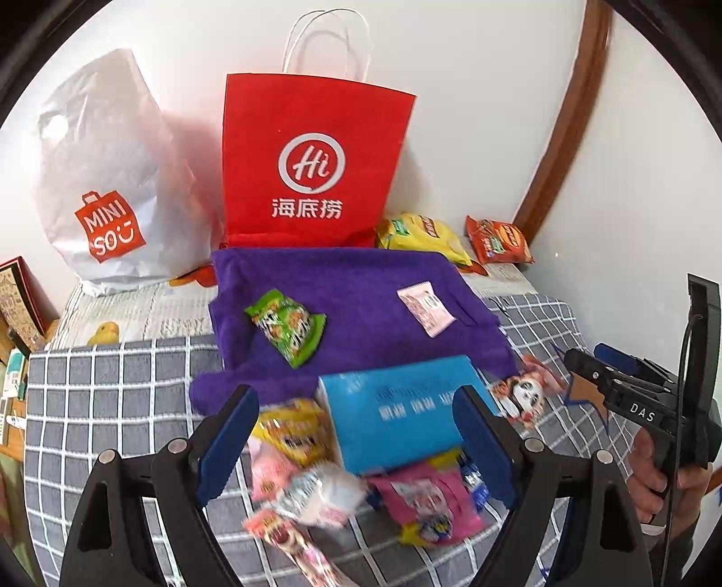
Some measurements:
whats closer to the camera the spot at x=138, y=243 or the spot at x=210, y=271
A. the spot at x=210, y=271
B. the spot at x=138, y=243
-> B. the spot at x=138, y=243
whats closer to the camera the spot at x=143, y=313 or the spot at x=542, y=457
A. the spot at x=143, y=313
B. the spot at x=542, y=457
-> B. the spot at x=542, y=457
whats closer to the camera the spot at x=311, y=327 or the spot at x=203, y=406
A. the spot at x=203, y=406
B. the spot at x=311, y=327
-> A. the spot at x=203, y=406
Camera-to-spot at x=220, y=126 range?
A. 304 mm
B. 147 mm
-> A. 304 mm
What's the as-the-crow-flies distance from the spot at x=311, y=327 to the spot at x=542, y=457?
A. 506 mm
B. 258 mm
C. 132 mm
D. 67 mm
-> B. 258 mm
